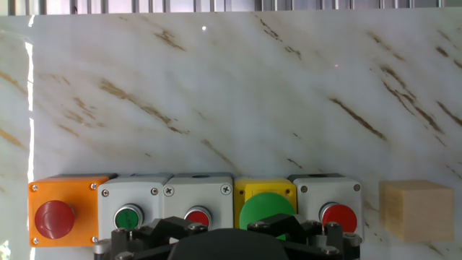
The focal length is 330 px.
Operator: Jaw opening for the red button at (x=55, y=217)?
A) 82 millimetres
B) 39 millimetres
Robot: B) 39 millimetres
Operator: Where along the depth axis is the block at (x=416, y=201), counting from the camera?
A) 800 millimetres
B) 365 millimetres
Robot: B) 365 millimetres
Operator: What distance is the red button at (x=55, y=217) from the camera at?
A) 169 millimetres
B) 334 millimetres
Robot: B) 334 millimetres
